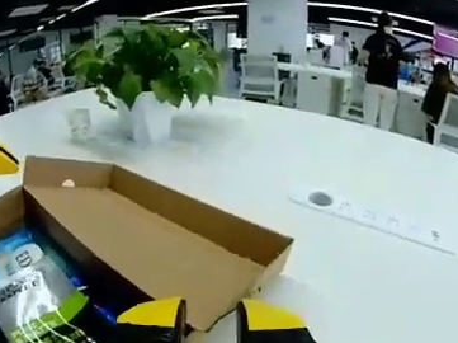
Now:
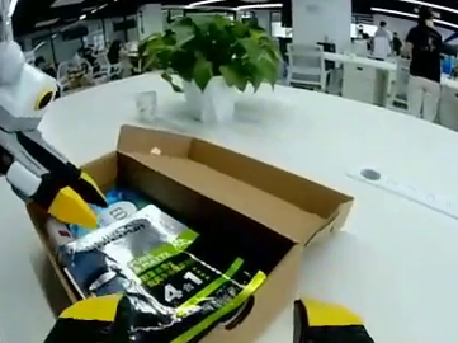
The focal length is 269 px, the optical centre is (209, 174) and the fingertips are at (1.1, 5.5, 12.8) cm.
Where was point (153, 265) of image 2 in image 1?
[36, 338]
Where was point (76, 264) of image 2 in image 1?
out of view
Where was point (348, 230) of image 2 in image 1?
[288, 274]
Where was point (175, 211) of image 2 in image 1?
[75, 261]
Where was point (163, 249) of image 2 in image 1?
[47, 318]
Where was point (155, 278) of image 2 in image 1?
out of view
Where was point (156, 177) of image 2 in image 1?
[54, 221]
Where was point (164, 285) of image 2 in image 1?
out of view
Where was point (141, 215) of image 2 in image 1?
[34, 269]
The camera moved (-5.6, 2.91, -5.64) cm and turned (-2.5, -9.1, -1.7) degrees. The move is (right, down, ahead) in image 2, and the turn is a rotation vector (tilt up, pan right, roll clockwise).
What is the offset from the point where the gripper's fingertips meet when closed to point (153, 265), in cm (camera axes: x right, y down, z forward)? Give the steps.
Match in image 1: (36, 338)
Lens distortion: too large to triangulate
Depth by eye ≈ 21.4 cm
Right of the camera ≈ -4.7 cm
Down from the camera ≈ 7.7 cm
Offset = (right, down, depth) − fingertips = (-4.7, 7.7, 21.4) − (1.1, 5.5, 12.8) = (-5.8, 2.2, 8.6) cm
Between the fingers? no
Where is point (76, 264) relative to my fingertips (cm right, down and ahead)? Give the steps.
Match in image 1: out of view, so can't triangulate
Depth by eye ≈ 21.0 cm
Right of the camera ≈ -11.9 cm
Down from the camera ≈ 8.1 cm
Offset = (right, down, depth) − fingertips = (-11.9, 8.1, 21.0) − (1.1, 5.5, 12.8) = (-13.0, 2.6, 8.2) cm
Between the fingers? no
